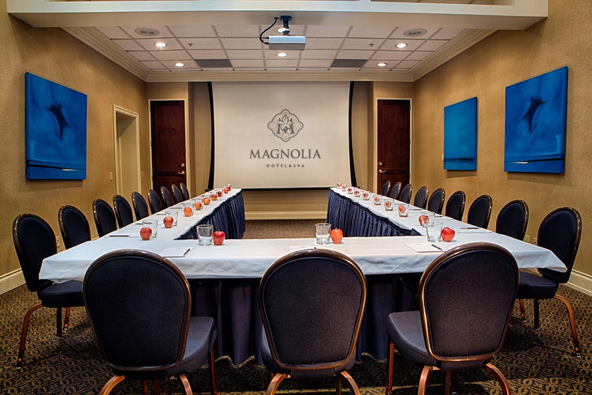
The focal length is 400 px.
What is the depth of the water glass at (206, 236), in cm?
241.8
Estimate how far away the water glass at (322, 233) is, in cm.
245.5
